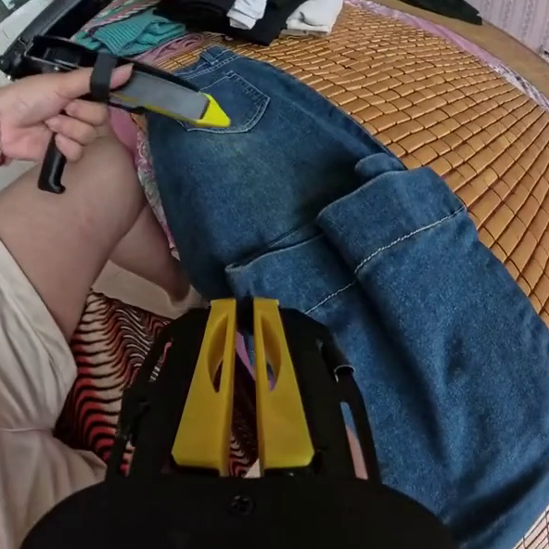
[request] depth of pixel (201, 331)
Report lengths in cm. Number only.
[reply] 9.4
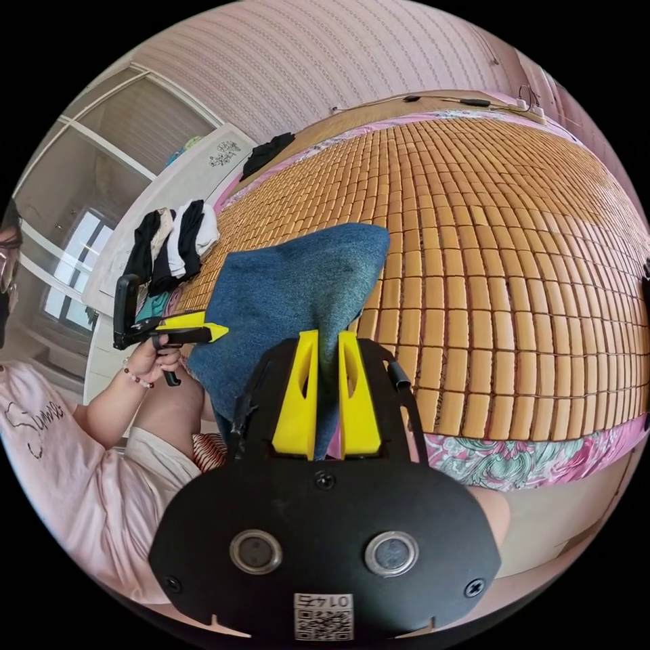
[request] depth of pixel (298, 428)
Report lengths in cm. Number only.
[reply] 6.4
